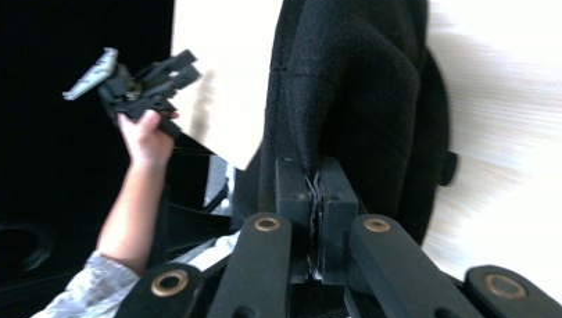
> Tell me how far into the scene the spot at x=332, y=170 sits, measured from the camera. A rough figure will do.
About 10 centimeters from the camera.
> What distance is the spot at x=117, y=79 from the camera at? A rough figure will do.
Somewhere near 43 centimeters.
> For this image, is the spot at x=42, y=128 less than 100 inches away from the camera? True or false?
true
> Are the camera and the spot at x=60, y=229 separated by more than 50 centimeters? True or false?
true
